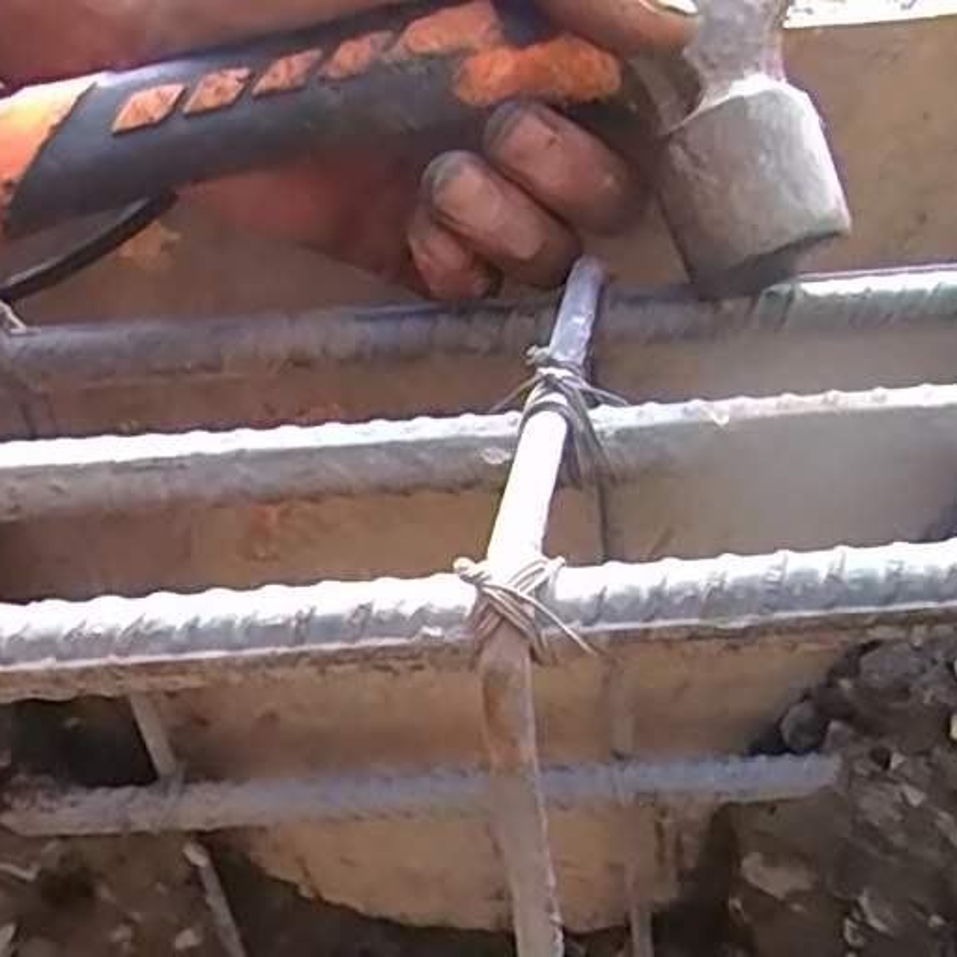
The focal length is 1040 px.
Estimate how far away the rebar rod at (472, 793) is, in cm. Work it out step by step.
Opposite edges: (5, 804), (836, 782)
Physical size ≈ 27.5 cm
Size in pixels = √((836 - 5)² + (804 - 782)²) = 831 px
Depth = focal length × physical size / size in pixels = 1040 × 27.5 / 831 = 34.4 cm
